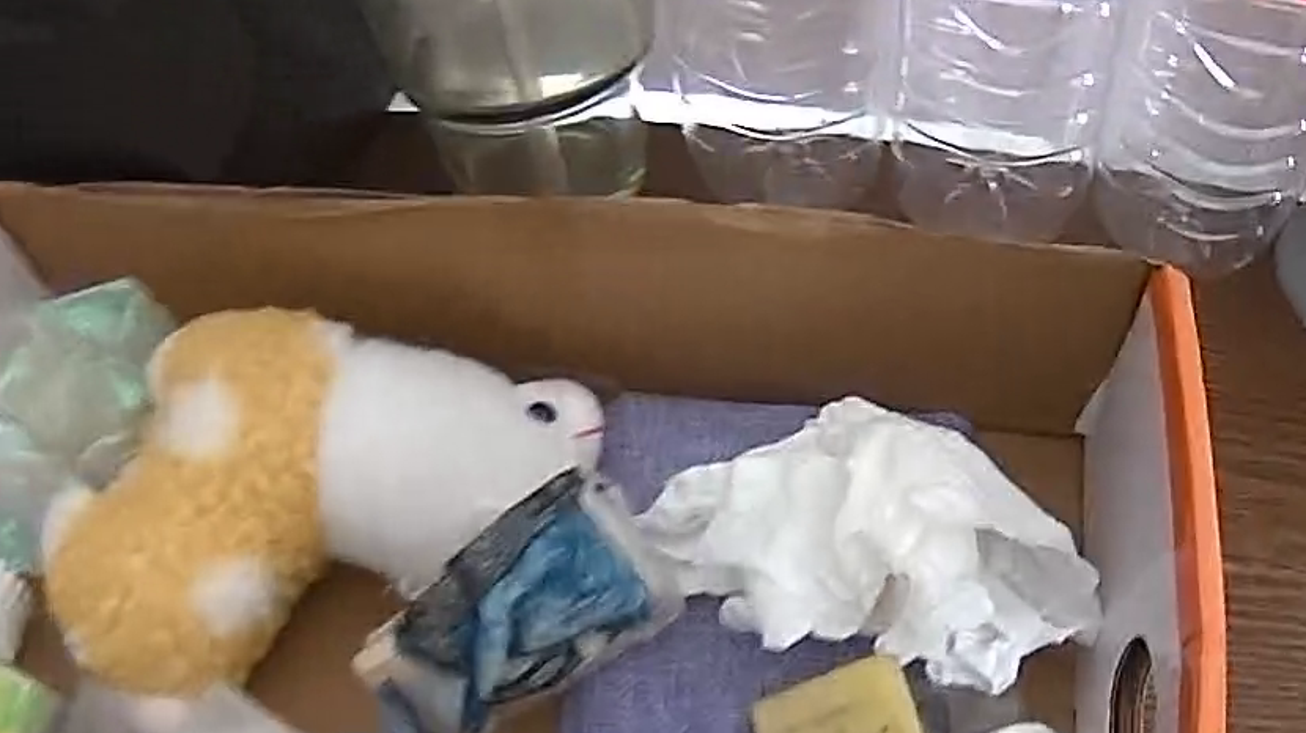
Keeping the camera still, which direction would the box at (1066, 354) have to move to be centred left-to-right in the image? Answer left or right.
left

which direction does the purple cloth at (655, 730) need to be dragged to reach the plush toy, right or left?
left

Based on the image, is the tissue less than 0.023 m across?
no

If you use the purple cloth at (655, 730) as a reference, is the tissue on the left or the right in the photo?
right

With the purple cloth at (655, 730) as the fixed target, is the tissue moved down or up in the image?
down

